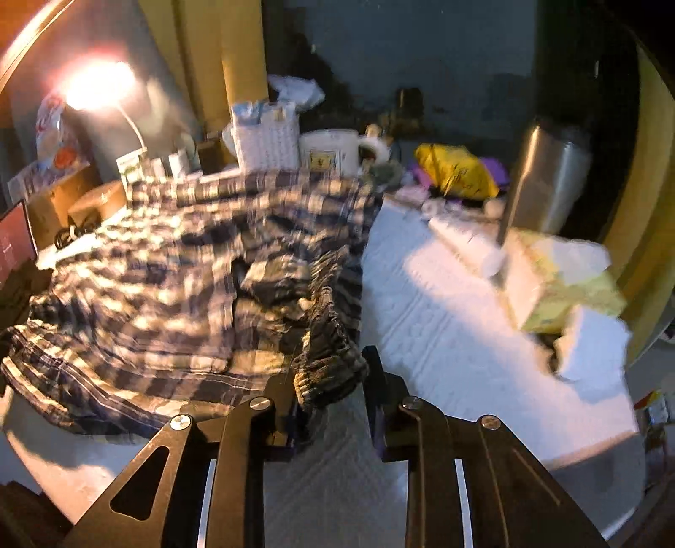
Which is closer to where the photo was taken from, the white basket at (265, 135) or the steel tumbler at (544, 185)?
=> the steel tumbler
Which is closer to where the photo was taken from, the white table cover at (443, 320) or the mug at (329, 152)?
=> the white table cover
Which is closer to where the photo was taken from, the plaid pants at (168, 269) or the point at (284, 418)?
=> the point at (284, 418)
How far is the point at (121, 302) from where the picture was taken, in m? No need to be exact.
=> Roughly 0.18 m.
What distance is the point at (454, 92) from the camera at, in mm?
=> The camera is 492 mm from the point at (454, 92).
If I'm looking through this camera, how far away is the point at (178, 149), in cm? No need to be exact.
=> About 39 cm from the camera.
